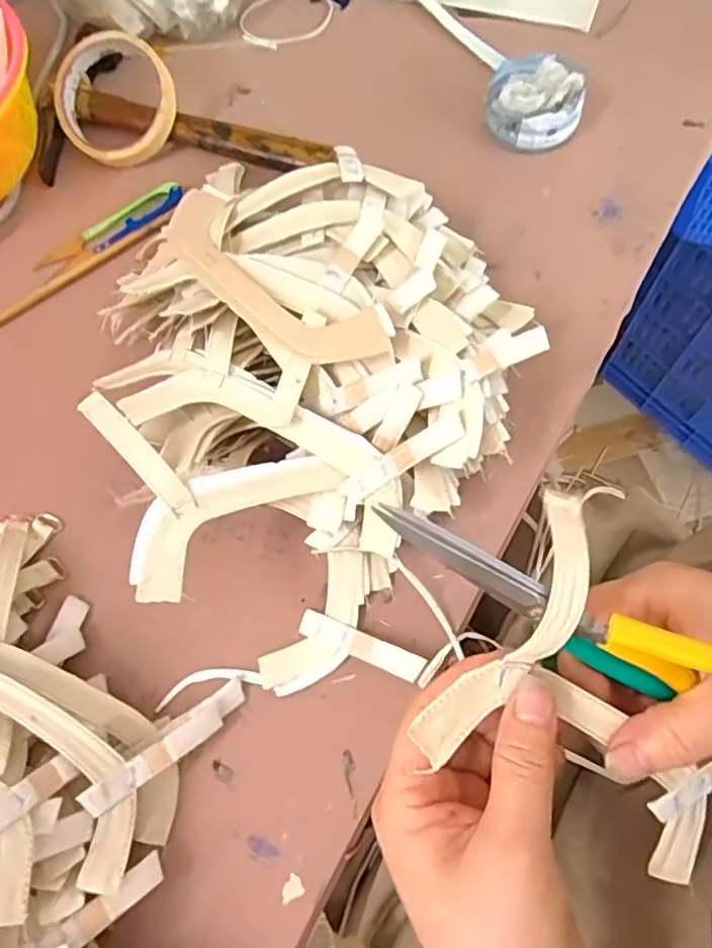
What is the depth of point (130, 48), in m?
0.472
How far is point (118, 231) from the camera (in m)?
0.462
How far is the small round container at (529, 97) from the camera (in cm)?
48.6
